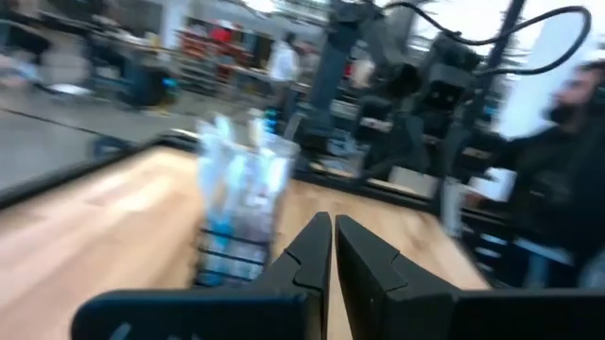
(1) For this image, determine the depth of the spot at <30, 54>.
Solution: Approx. 2.936 m.
(2) For this image, determine the depth of the spot at <361, 198>.
Solution: Approx. 0.737 m.
(3) For this image, determine the depth of the spot at <258, 201>.
Solution: Approx. 0.273 m.
(4) For this image, determine the depth of the spot at <126, 176>.
Solution: Approx. 0.543 m.
